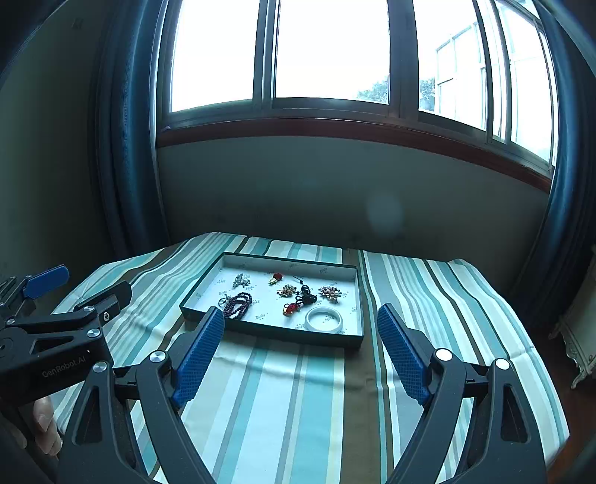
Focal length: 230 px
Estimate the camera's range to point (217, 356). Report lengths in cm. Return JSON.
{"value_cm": 32.4}

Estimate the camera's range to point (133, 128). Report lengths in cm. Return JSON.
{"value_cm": 64.0}

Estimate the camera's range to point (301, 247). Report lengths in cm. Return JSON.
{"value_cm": 67.9}

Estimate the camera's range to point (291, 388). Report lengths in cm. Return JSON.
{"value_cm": 28.4}

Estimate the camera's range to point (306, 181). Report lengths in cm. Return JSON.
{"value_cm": 83.7}

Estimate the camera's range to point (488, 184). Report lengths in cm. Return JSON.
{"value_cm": 69.0}

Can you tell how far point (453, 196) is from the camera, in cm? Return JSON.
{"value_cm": 75.4}

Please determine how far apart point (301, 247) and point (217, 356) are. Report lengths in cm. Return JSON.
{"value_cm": 42.2}

